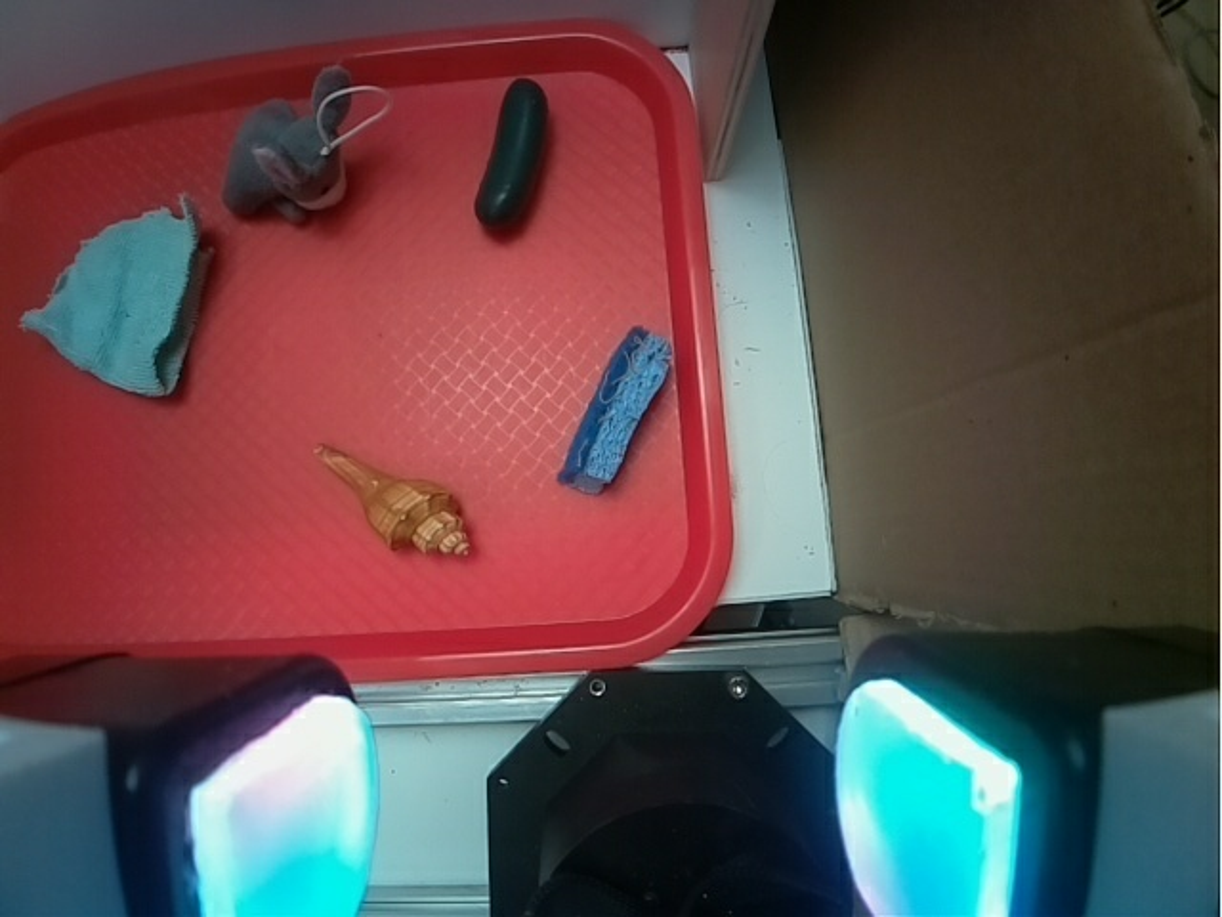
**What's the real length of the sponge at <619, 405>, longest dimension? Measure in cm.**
Approximately 8.2 cm.

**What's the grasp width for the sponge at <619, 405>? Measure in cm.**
Approximately 2.5 cm.

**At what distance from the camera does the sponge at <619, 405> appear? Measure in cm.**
Approximately 29.7 cm.

